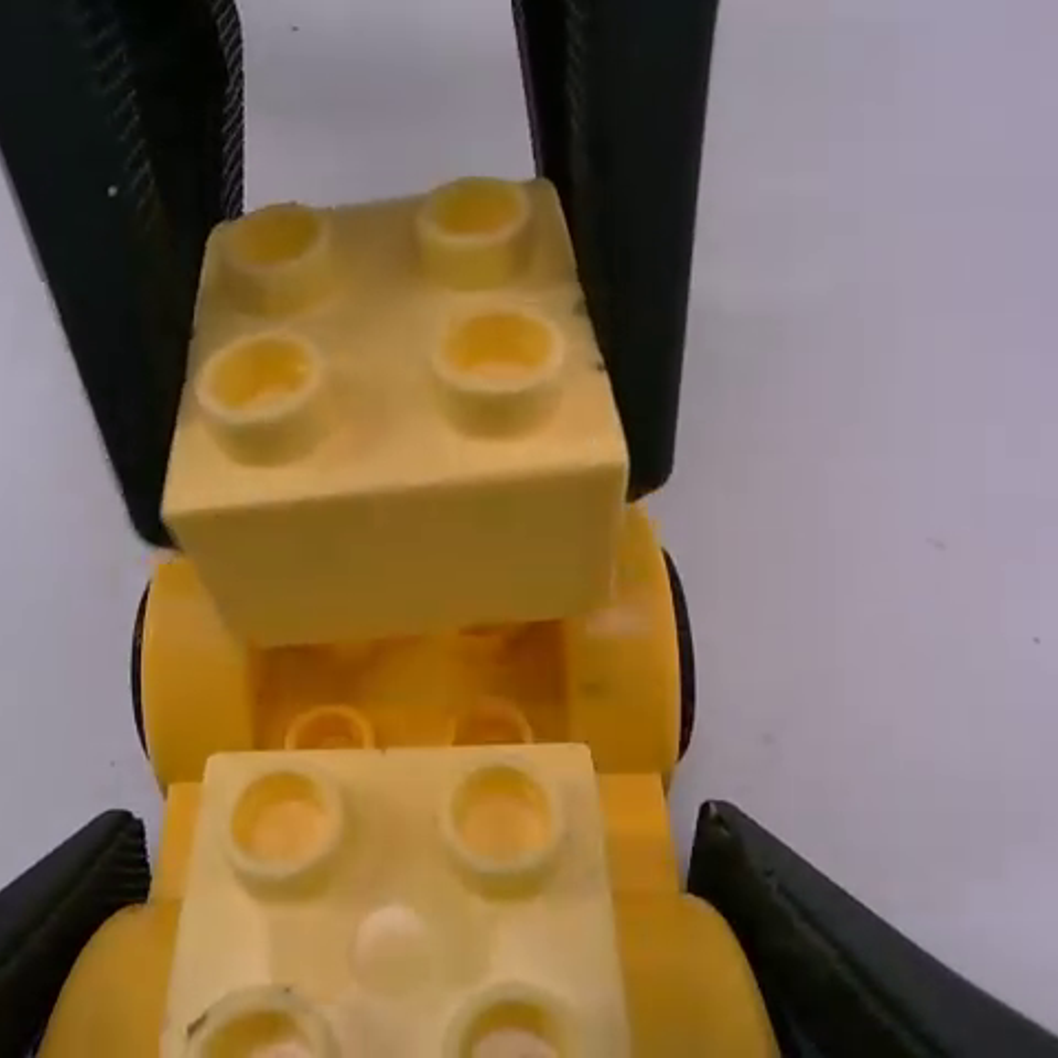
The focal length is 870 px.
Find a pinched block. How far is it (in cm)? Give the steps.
Position in the image: (397, 902)
Edge pixels: (186, 901), (609, 901)
Apparent span = 609 - 186 = 423 px
Actual span ~ 3.0 cm
Distance from the camera = focal length * actual span / apparent span = 870 * 3.0 / 423 = 6.2 cm
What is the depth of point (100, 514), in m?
0.146
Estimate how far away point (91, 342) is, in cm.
6.3
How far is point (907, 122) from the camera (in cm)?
21.1
